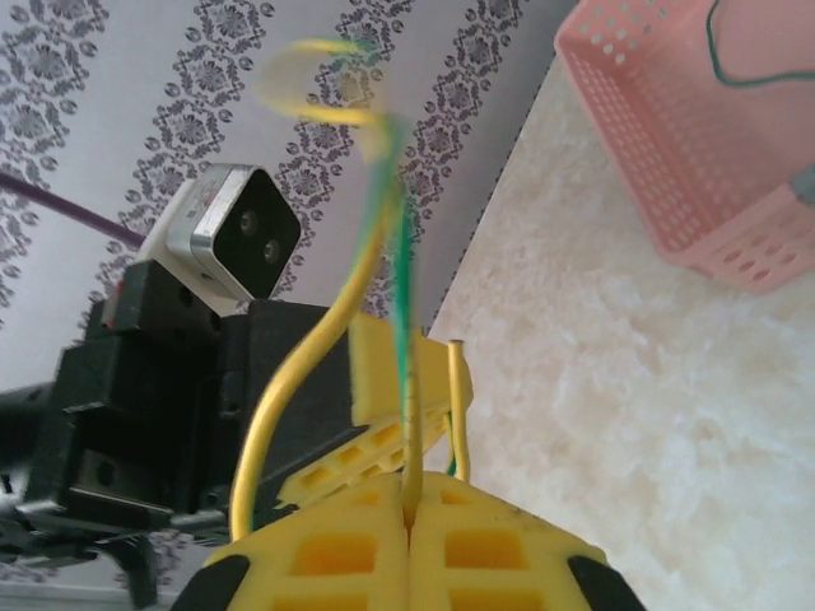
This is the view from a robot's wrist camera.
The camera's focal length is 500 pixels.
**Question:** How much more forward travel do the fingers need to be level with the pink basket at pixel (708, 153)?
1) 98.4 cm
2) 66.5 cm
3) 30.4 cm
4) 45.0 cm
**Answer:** 3

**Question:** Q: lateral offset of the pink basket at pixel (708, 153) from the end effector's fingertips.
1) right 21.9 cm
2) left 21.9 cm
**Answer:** 1

